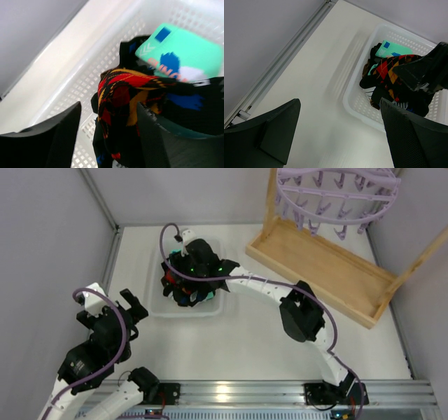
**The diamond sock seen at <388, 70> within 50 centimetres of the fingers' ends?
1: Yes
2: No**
1

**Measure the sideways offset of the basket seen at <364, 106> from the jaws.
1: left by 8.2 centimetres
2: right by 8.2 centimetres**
2

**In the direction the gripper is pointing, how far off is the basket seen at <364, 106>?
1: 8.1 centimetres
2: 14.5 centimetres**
2

